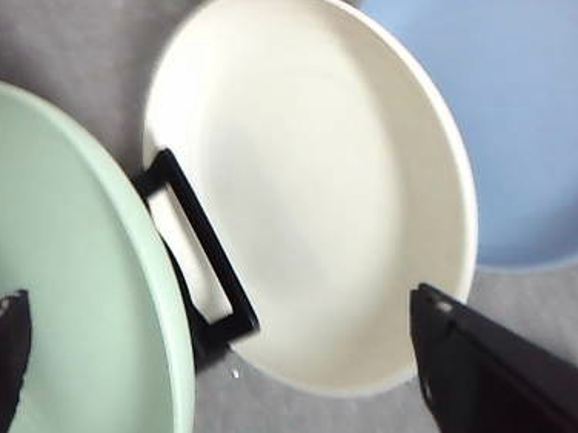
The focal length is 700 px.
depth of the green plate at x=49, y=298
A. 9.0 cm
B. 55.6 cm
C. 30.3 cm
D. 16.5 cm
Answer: C
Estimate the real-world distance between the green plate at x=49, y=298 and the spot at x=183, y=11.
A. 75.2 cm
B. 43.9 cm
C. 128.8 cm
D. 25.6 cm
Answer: D
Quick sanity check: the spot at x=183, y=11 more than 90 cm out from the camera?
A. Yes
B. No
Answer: B
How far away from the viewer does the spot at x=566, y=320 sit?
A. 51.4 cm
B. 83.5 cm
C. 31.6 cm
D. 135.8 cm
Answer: A
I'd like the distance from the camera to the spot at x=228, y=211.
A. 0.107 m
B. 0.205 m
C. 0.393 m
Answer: C
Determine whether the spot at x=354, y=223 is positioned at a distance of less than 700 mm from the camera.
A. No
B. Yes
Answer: B
